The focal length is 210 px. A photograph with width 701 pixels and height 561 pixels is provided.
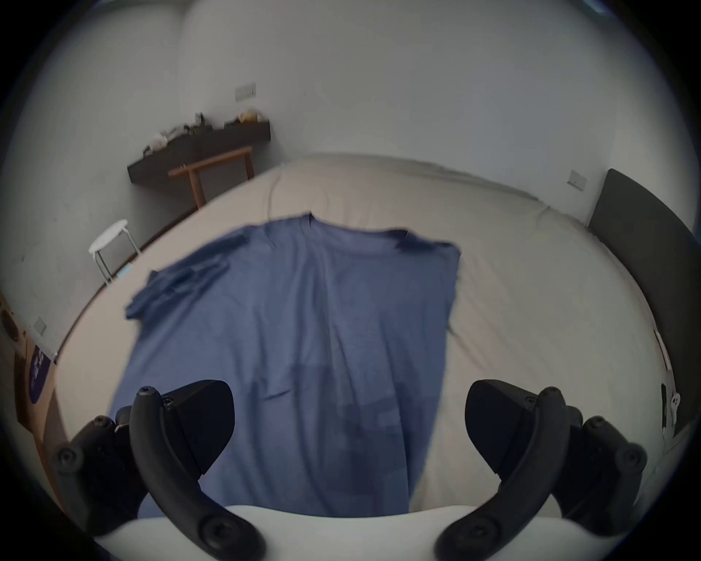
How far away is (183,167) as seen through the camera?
62.0cm

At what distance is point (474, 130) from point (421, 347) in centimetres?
119.3

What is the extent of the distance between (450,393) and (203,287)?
0.361 metres

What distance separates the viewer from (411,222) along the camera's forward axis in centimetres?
43.5

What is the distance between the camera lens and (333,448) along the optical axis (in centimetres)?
13.7

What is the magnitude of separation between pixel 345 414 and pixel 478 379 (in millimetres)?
146

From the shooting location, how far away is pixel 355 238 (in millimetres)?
363

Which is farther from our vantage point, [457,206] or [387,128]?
[387,128]

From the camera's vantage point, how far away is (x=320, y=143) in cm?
105.5

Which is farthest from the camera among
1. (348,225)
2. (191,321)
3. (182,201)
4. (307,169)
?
(182,201)

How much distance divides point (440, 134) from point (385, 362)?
1176 millimetres

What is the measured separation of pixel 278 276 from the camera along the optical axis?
0.293 m

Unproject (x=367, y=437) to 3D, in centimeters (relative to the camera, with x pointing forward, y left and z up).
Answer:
(14.6, -1.4, -13.4)

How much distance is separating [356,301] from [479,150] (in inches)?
46.13

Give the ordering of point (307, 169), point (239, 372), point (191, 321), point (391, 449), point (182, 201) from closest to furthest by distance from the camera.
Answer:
1. point (391, 449)
2. point (239, 372)
3. point (191, 321)
4. point (307, 169)
5. point (182, 201)

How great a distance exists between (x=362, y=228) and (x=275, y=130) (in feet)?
3.861

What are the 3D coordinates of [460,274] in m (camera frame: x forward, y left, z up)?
(0.312, -0.180, 0.011)

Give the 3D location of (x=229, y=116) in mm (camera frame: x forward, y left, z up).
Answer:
(978, 849, 1153)

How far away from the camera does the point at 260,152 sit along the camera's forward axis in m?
1.158

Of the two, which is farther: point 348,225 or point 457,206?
point 457,206

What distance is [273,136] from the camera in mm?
1066

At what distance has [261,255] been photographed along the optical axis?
1.090 feet

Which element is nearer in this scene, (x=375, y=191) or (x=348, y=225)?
(x=348, y=225)
